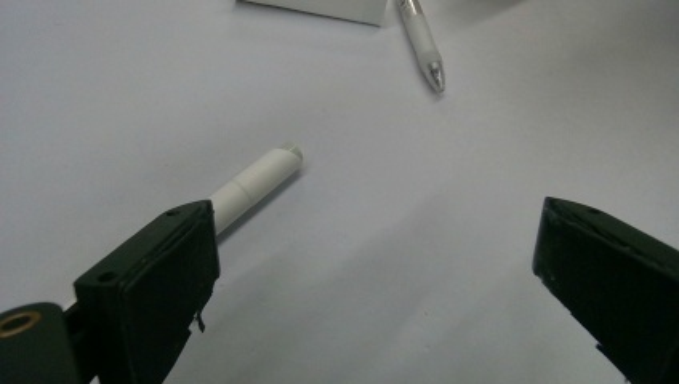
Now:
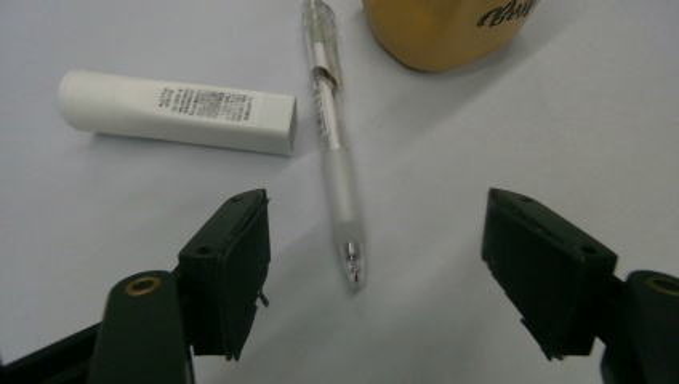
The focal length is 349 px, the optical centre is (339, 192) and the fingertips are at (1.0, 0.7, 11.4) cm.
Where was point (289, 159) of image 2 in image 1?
[378, 28]
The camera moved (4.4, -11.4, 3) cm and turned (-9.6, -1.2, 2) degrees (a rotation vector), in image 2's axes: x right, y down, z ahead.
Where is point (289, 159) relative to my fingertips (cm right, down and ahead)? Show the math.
Match in image 1: (378, 28)
Lens distortion: small
Without the rotation = (378, 28) rotated by (9.6, 1.2, -2) degrees = (382, -52)
Disparity in y = -52 - 159 = -211 px
Pixels from centre = -52 - 192 = -244 px
Depth = (focal length * move down - pixels from centre * move ahead) / disparity = (349 * (-11.4) - (-244) * 3) / (-211) = (-3978.6 - (-732)) / (-211) = -3246.6 / (-211) = 15.4 cm
Right of the camera = (x - centre x) * depth / focal length = (289 - 339) * 15.4 / 349 = -2.2 cm
Down from the camera = (y - centre y) * depth / focal length = (159 - 192) * 15.4 / 349 = -1.5 cm
From the fingertips = (right, down, depth) - fingertips = (-2.2, -1.5, 15.4) - (1.0, 0.7, 11.4) = (-3.2, -2.2, 4.0) cm
Would the fingertips close on that exact spot? no
